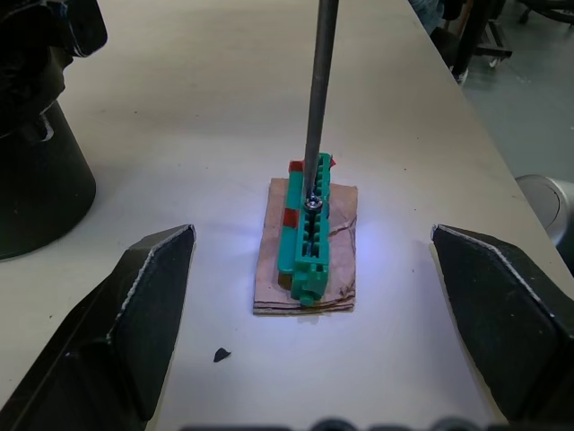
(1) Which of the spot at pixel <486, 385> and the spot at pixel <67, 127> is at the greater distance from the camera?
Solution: The spot at pixel <67, 127>.
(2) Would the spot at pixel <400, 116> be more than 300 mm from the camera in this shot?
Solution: Nope.
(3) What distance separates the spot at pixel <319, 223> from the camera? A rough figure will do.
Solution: 94 mm.
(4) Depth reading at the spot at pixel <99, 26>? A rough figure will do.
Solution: 81 mm.
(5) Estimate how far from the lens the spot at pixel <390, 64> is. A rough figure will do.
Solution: 196 mm.
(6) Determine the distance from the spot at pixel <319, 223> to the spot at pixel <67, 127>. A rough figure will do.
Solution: 81 mm.
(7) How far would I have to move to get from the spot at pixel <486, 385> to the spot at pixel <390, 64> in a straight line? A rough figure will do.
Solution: 169 mm.
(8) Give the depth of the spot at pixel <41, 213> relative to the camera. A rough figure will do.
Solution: 100 mm.
